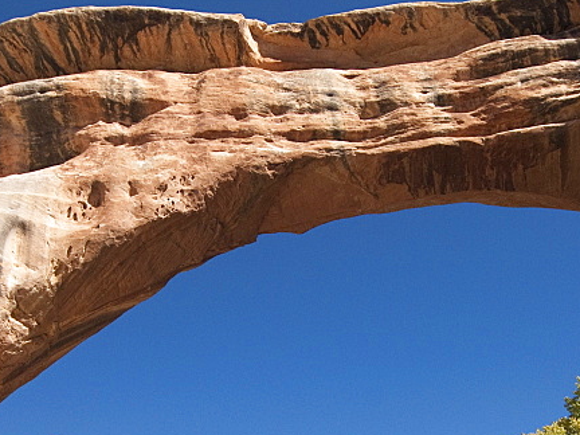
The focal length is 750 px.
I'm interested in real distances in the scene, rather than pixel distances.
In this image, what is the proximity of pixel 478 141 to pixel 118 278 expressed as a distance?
35.8ft

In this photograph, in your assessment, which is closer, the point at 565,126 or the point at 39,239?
the point at 39,239

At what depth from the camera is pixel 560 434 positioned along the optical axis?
78.7 feet

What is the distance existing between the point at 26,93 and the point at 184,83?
4627 millimetres

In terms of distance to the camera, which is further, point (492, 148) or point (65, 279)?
point (492, 148)

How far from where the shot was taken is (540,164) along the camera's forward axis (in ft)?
73.1

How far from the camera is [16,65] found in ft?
79.8

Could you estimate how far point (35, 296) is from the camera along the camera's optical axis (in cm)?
1723

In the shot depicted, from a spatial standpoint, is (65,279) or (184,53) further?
(184,53)

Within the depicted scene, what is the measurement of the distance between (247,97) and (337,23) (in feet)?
15.8

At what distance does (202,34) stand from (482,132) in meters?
9.33

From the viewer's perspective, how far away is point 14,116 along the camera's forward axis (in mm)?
22375

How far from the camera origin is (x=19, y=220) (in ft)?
59.0

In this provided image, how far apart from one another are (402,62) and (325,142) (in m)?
4.81

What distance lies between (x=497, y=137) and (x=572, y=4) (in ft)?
19.2

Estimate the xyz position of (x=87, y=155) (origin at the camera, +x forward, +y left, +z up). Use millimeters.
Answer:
(21395, 5626, 1695)

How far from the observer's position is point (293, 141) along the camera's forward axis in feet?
73.0

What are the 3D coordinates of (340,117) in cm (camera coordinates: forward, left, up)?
(2270, -152, 293)

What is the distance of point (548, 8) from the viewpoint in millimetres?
24544

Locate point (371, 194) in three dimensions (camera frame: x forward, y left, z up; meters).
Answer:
(22.84, -2.48, 0.67)

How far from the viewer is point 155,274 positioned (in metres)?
21.2
